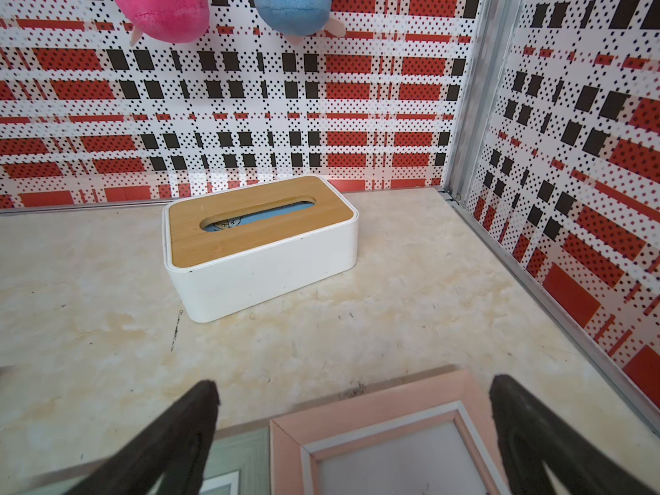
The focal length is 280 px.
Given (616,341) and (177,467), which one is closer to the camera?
(177,467)

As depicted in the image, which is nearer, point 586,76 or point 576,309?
point 586,76

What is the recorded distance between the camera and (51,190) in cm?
46.1

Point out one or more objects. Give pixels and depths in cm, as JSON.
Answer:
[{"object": "wooden lid", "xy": [258, 240], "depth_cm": 26.9}]

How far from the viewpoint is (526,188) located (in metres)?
0.384

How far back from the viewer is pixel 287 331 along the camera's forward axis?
10.45 inches

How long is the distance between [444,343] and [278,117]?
39.2cm

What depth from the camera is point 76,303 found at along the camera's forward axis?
0.298m

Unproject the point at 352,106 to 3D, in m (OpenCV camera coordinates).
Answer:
(0.039, -0.215, 0.455)

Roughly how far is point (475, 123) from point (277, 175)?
0.346 metres

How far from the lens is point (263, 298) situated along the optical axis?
288 millimetres

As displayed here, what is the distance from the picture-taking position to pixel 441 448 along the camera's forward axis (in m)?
0.181

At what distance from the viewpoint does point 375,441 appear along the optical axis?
0.607 ft

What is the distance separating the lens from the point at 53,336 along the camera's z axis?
26.6 cm

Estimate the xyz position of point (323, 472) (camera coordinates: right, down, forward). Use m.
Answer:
(-0.003, 0.129, 0.174)

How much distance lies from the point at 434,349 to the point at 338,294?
107mm

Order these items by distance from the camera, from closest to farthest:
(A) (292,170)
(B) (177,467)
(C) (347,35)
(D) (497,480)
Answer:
(B) (177,467) → (D) (497,480) → (C) (347,35) → (A) (292,170)

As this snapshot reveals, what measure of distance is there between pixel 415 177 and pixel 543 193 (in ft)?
0.708
